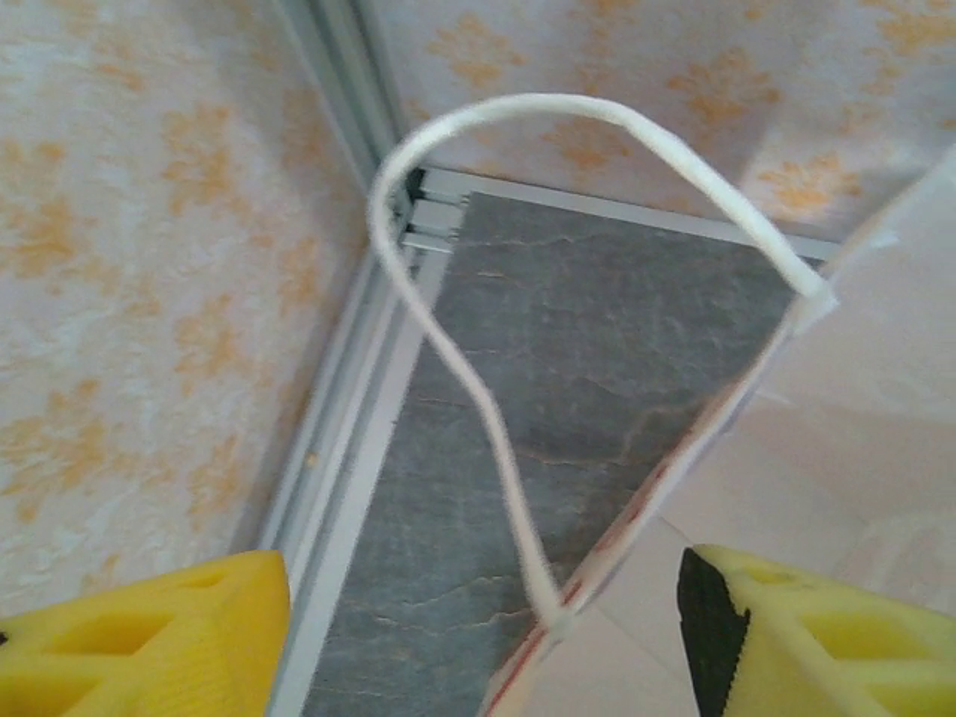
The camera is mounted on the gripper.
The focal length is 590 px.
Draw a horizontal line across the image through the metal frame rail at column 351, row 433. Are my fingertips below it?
Yes.

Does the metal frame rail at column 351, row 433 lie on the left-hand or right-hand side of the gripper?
Confirmed: left.

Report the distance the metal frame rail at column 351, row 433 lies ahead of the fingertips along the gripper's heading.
I'd say 10.2 inches.

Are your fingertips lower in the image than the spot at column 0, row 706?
No.

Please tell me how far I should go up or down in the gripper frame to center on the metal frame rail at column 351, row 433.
It's 5.6 inches down.

